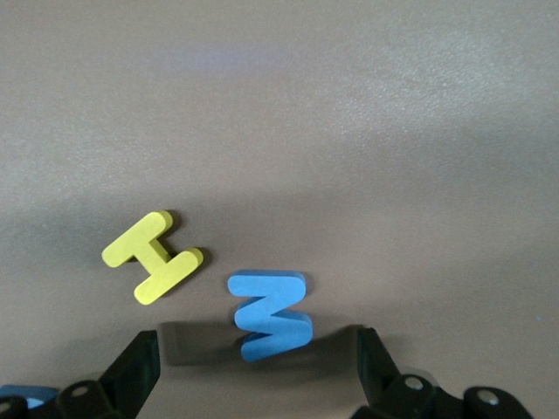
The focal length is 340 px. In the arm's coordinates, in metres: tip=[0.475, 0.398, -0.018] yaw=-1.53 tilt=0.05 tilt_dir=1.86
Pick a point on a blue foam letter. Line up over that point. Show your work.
Blue foam letter: at (282, 329)
Going straight down, the gripper lands at: (259, 333)
Offset right in the picture ≈ 0.011 m
Offset up in the picture ≈ 0.011 m
Picture right, in the arm's axes = (cos(yaw), sin(yaw)) = (cos(-1.53), sin(-1.53)) = (0.041, -0.999)
Picture up, in the arm's axes = (-sin(yaw), cos(yaw)) = (0.999, 0.041)
Move = offset right × picture right + offset up × picture up = 0.011 × (0.041, -0.999) + 0.011 × (0.999, 0.041) = (0.011, -0.011) m
New position = tip + move = (0.475, 0.398) + (0.011, -0.011) = (0.486, 0.387) m
Length of the move = √(0.011² + (-0.011)²) = 0.016 m
Lined up to begin with (within 0.02 m)? 0.016 < 0.02, so yes
